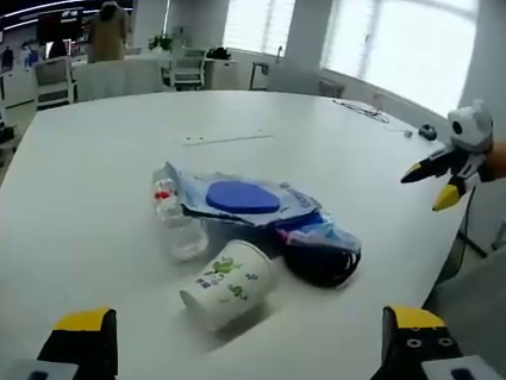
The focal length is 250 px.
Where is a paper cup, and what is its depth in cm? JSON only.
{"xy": [233, 284], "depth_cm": 22.3}
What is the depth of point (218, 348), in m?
0.216
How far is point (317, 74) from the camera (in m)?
1.814
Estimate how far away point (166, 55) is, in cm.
286.6
